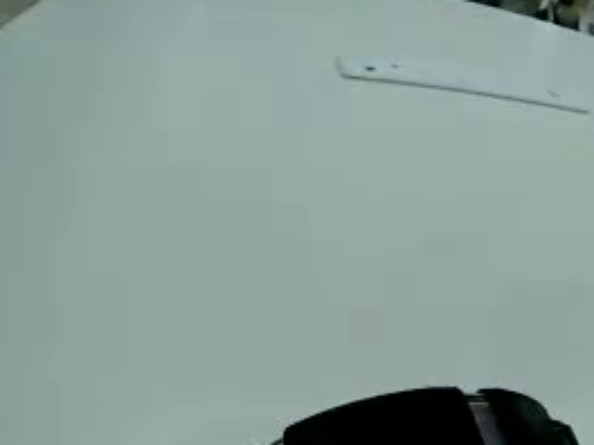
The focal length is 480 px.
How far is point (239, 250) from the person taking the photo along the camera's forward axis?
23.8cm

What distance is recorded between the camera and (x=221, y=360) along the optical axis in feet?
0.61

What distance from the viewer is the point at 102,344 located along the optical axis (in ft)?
0.61

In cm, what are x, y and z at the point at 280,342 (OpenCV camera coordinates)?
(-0.8, 5.0, 19.7)

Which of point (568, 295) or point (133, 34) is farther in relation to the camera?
point (133, 34)

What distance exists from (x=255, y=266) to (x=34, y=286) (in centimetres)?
11.2

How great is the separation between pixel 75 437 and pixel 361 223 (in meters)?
0.18

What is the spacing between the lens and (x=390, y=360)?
0.19 m

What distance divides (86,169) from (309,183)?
14.4cm

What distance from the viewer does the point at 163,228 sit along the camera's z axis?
0.809ft

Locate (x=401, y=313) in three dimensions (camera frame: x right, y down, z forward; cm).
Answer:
(4.7, 4.2, 21.4)

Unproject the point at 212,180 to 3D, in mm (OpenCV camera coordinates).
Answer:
(-51, -24, 284)

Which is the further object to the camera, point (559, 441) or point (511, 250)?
point (511, 250)

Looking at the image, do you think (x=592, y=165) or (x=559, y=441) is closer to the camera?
(x=559, y=441)

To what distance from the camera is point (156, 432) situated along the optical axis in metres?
0.16

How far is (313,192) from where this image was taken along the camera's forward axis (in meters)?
0.28

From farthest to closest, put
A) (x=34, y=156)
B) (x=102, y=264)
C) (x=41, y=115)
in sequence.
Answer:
(x=41, y=115) > (x=34, y=156) > (x=102, y=264)

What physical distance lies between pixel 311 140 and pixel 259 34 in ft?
0.84

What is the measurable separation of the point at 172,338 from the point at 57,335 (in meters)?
0.05

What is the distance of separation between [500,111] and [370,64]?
0.15 metres

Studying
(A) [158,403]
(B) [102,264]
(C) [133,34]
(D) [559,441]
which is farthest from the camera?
(C) [133,34]

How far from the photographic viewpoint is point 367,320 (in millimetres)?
209

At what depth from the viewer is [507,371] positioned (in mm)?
188
